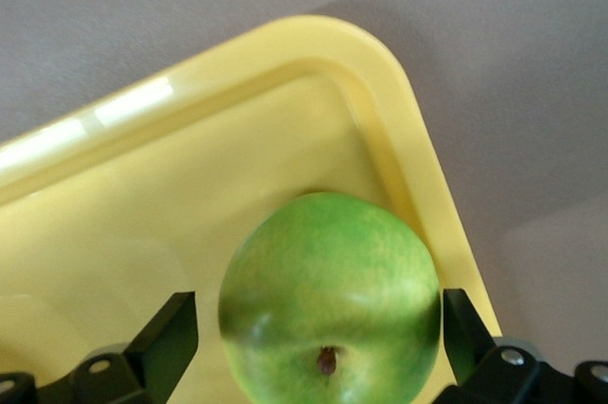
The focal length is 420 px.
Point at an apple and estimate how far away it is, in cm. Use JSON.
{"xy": [329, 296], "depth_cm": 12.7}
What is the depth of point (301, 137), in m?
0.173
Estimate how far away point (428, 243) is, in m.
0.163
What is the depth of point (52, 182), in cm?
17.4
